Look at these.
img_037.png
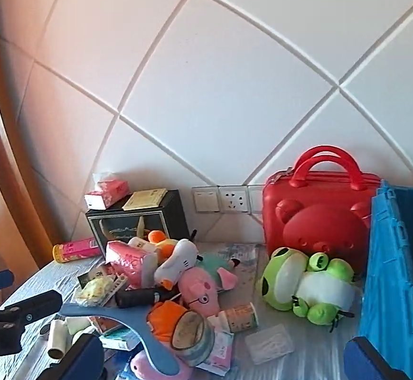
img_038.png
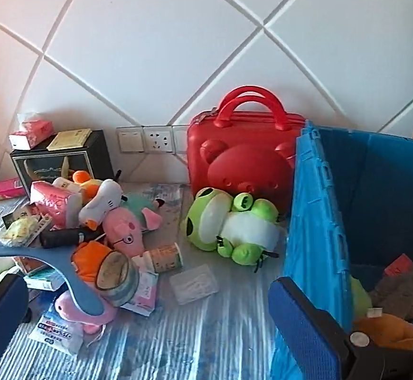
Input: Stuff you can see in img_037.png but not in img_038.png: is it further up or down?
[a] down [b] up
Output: [b]
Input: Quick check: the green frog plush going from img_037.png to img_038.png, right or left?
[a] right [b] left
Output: [b]
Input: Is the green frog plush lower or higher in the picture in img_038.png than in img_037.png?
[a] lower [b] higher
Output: [b]
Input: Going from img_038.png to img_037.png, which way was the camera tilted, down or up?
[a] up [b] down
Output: [a]
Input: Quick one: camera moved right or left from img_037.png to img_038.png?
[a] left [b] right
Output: [b]
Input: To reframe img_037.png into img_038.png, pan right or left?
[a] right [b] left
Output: [a]
